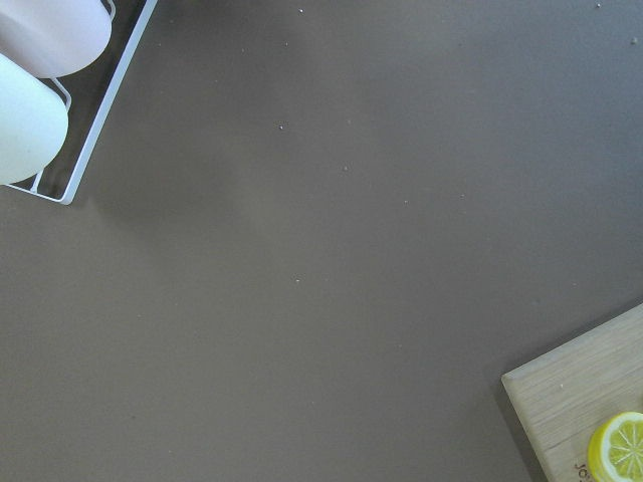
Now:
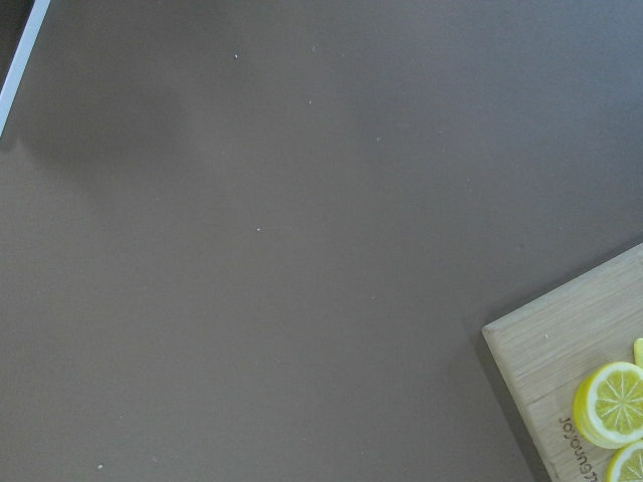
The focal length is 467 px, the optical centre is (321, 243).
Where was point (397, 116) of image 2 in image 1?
[423, 181]
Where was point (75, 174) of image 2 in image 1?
[138, 229]
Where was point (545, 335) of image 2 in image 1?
[560, 385]
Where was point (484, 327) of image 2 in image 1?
[504, 376]
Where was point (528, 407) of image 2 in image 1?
[545, 452]
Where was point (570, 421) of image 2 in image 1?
[585, 467]
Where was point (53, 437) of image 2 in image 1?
[108, 468]
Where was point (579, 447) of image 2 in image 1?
out of view
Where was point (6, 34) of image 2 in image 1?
[84, 108]
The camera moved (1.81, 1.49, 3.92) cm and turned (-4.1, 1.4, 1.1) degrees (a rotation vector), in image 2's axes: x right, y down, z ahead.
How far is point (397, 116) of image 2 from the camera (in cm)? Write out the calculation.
In image 1: (423, 181)
Lens distortion: small
Corrected for the turn = (423, 181) rotated by (4.1, -1.4, -1.1) degrees = (411, 145)
Shift in y = 145 − 116 = 29 px
Pixels from centre = 145 − 243 = -98 px
Depth = (focal length × move down − pixels from centre × move ahead) ÷ shift = (467 × 1.49 − (-98) × 3.92) ÷ 29 = (695.83 − (-384.16)) ÷ 29 = 1079.99 ÷ 29 = 37.2 cm
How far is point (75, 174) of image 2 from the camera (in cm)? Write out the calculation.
In image 1: (138, 229)
Lens distortion: small
Corrected for the turn = (138, 229) rotated by (4.1, -1.4, -1.1) degrees = (123, 199)
Shift in x = 123 − 75 = 48 px
Pixels from centre = 123 − 321 = -198 px
Depth = (focal length × move right − pixels from centre × move ahead) ÷ shift = (467 × 1.81 − (-198) × 3.92) ÷ 48 = (845.27 − (-776.16)) ÷ 48 = 1621.43 ÷ 48 = 33.8 cm
